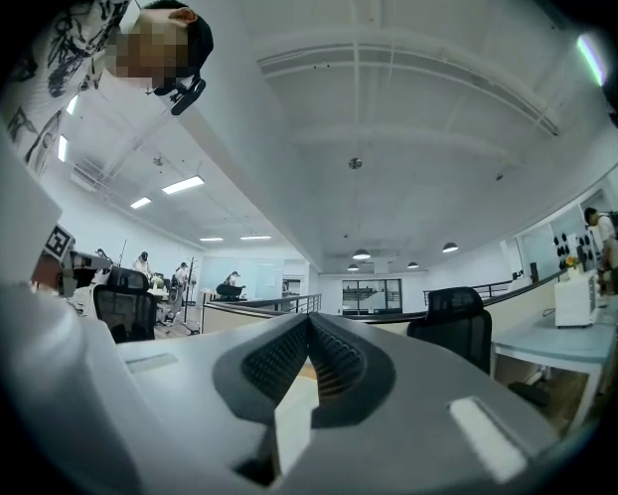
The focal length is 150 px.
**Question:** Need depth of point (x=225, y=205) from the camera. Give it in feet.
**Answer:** 13.8

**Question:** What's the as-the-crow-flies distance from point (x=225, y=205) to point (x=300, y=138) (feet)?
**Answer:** 10.5

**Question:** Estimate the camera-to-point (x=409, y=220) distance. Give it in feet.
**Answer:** 13.9

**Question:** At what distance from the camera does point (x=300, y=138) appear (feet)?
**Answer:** 7.3

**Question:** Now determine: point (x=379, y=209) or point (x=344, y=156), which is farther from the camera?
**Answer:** point (x=379, y=209)

